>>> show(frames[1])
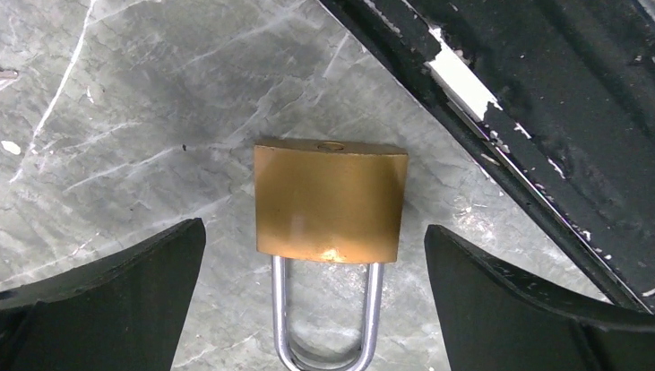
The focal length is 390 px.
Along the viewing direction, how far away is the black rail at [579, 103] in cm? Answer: 13.9cm
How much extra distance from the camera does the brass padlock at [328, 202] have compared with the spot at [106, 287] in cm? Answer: 5.5cm
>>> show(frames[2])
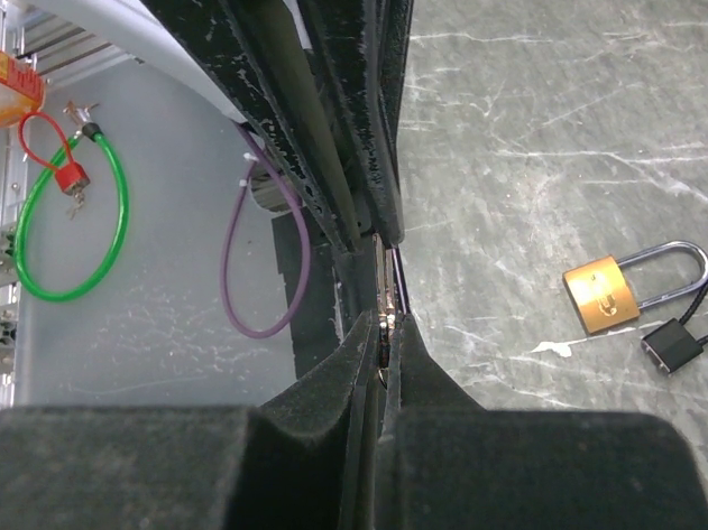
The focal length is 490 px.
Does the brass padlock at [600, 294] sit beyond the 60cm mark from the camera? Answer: No
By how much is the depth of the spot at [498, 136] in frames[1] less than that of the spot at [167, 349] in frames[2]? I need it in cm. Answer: 42.0cm
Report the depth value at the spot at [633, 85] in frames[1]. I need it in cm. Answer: 13.4cm
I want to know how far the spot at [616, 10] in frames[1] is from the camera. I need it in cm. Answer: 12.7cm
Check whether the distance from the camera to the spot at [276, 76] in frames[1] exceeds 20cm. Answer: No
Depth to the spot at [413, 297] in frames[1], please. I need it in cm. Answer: 17.2cm
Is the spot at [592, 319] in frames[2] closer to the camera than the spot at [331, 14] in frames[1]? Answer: No
